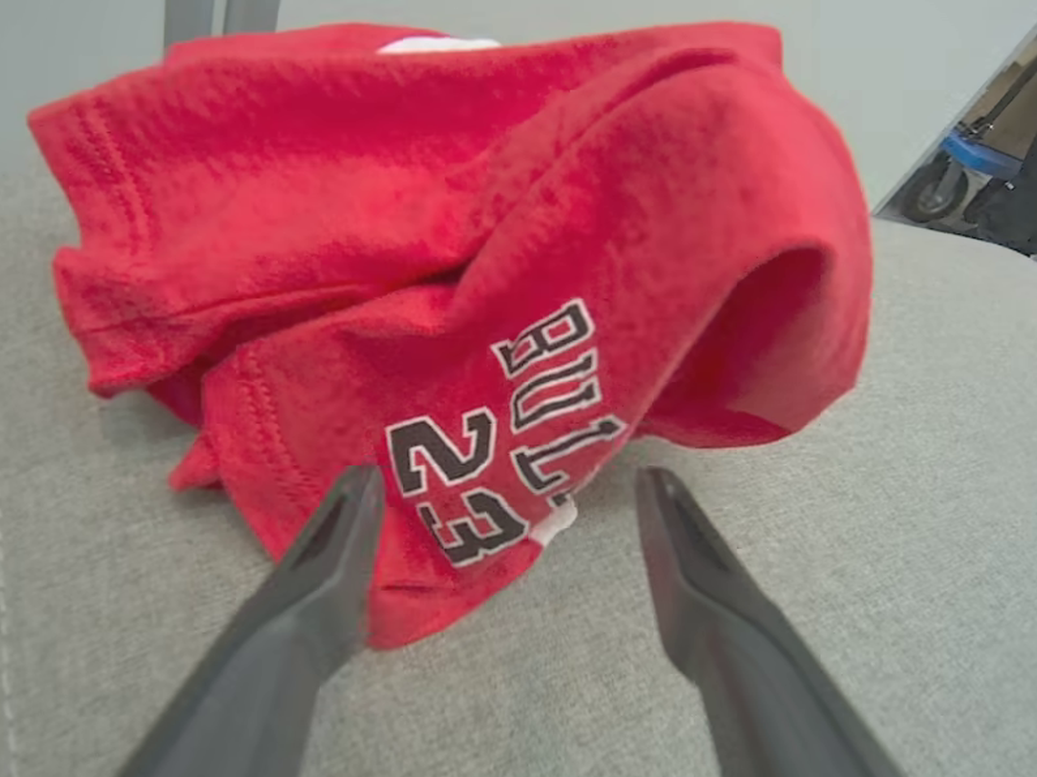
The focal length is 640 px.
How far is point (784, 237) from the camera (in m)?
0.09
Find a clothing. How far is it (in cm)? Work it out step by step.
Location: (442, 266)
Endpoints: (164, 403), (813, 107)
Size in pixels = √((813 - 164)² + (403 - 107)²) = 713 px
Real size ≈ 15.9 cm
Depth = focal length · real size / size in pixels = 640 · 15.9 / 713 = 14.3 cm
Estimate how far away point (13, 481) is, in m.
0.16
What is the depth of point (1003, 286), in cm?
53.3
